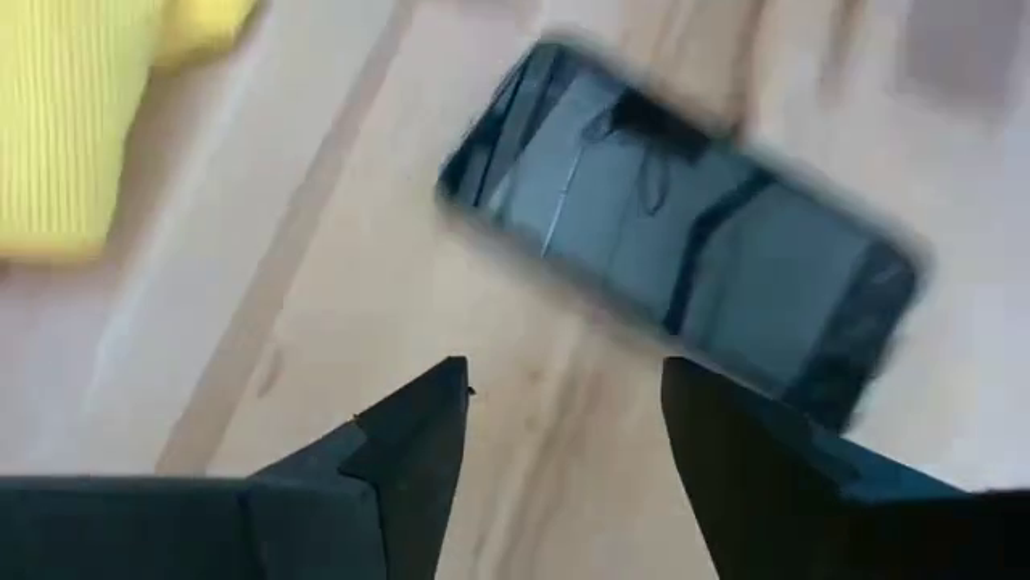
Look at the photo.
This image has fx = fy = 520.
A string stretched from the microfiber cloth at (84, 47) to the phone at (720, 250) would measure 20.0 centimeters.
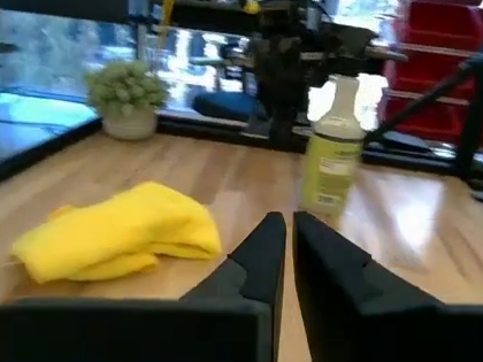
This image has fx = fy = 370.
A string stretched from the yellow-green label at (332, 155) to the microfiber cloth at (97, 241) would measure 29.6 centimeters.
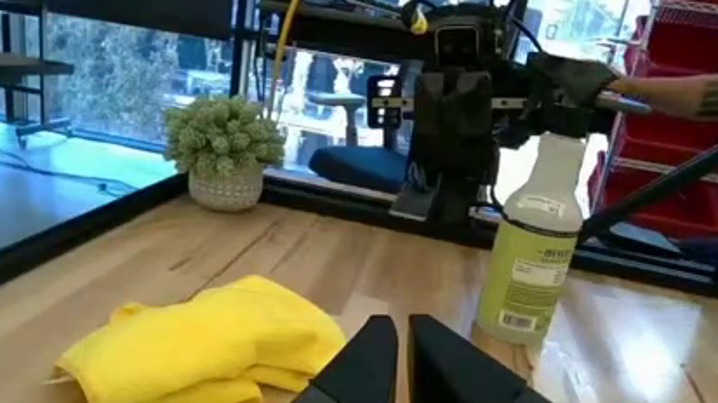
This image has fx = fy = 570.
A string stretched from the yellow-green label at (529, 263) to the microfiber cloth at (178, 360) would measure 29.5 centimeters.
